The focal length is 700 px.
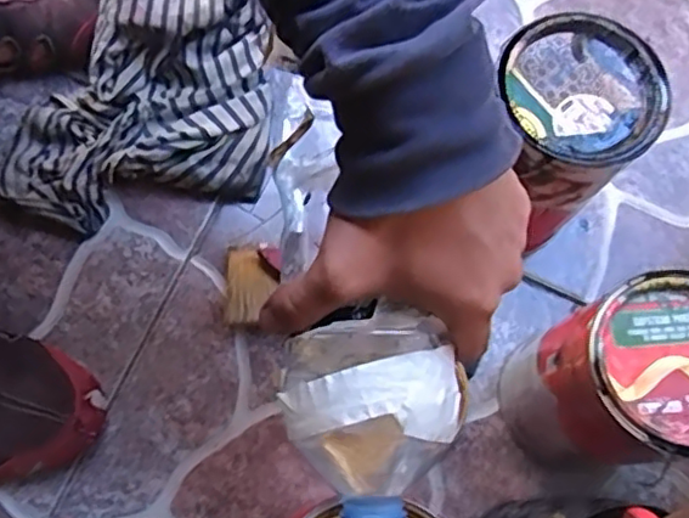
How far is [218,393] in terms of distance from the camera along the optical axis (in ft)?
1.577

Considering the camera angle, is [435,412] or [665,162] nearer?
[435,412]

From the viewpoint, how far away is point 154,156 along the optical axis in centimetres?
50.6

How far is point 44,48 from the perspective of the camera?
0.529 metres

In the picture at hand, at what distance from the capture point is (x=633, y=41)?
45.5 centimetres

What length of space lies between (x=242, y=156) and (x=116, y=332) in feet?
0.523

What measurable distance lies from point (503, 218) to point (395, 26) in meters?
0.099

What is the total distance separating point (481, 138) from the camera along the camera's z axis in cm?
28.5

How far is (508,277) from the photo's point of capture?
0.316 m

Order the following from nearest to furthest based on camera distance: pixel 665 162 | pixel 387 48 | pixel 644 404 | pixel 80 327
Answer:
pixel 387 48, pixel 644 404, pixel 80 327, pixel 665 162

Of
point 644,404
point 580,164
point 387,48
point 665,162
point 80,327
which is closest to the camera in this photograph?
point 387,48

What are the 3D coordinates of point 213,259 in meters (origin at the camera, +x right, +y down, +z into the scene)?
(-0.099, 0.001, 0.520)

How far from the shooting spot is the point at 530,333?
527mm

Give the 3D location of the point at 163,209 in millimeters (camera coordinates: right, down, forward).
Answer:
(-138, -37, 525)

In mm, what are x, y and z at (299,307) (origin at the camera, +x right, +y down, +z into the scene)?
(-20, 21, 305)

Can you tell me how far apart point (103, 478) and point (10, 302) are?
0.482ft

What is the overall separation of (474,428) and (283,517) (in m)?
0.148

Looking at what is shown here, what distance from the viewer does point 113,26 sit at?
499mm

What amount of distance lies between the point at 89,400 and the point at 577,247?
0.376 m

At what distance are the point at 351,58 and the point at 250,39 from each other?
29.2 cm

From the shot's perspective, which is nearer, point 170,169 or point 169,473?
point 169,473

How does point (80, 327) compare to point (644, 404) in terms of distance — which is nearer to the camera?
point (644, 404)

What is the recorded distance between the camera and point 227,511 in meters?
0.455
